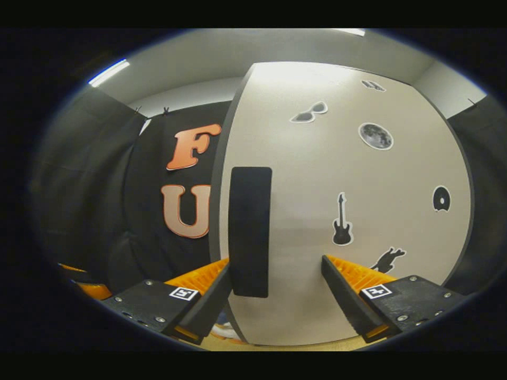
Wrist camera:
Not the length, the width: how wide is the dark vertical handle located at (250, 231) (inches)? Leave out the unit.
1.2
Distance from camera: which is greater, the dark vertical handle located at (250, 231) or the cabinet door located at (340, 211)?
cabinet door
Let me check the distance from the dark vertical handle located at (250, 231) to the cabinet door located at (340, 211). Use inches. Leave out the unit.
3.6
